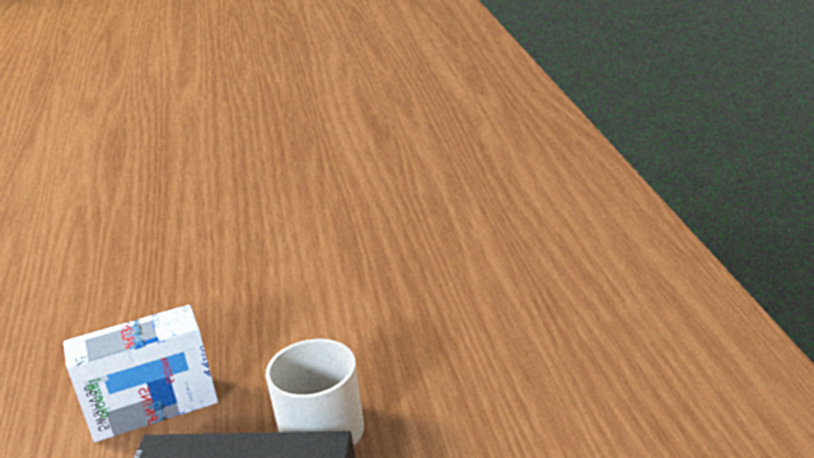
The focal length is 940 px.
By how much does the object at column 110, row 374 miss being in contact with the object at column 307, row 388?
5 centimeters
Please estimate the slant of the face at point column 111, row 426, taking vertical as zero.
0°
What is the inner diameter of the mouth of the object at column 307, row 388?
4 centimeters
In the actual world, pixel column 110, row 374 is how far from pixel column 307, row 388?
11 centimeters
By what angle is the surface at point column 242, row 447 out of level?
0°
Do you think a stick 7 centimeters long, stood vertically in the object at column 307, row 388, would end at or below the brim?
No
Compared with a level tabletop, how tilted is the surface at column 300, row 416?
89°
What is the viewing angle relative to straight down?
59°
